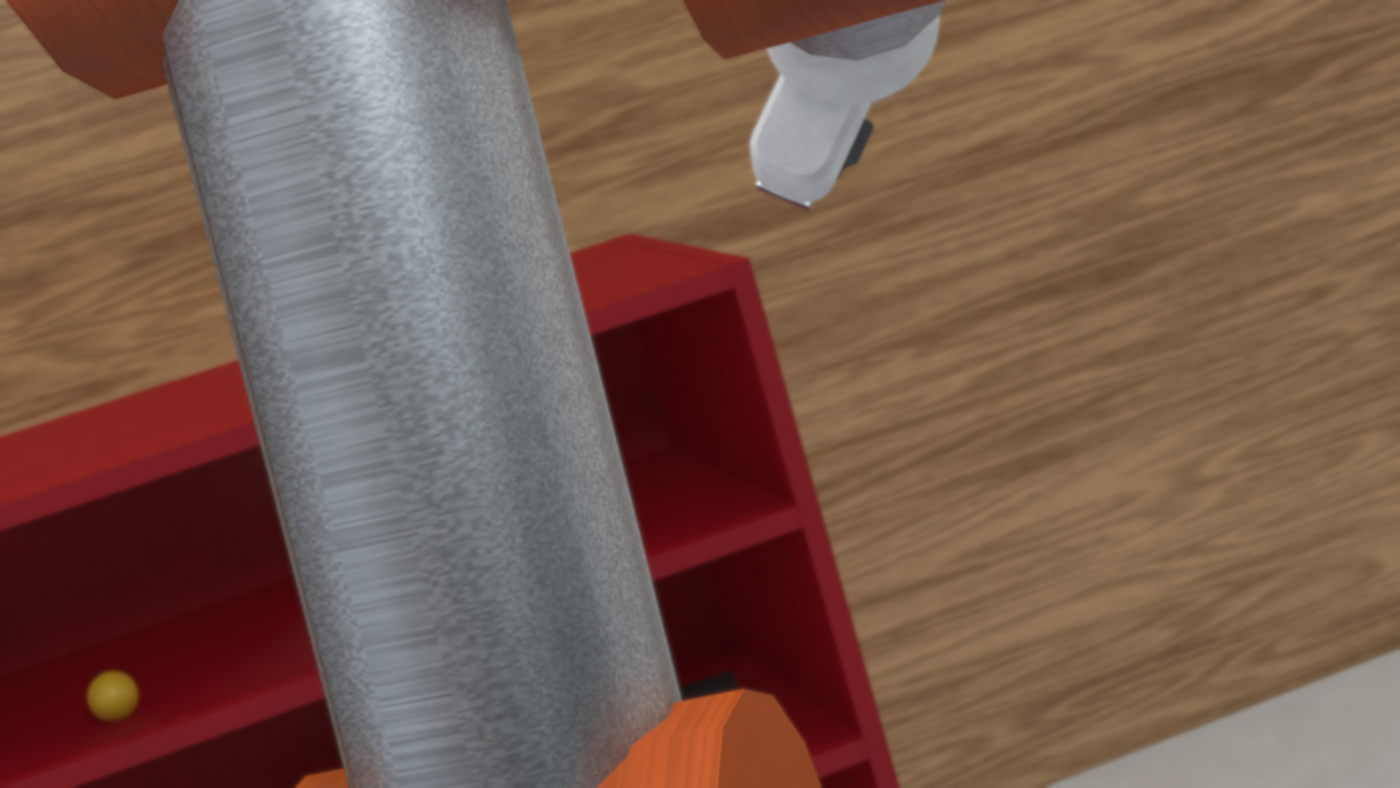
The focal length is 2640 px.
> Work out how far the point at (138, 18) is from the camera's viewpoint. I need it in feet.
1.7
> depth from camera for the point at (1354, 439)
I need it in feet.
9.6
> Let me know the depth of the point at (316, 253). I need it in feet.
1.7
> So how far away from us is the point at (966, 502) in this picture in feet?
9.2
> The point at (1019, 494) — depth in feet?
9.3
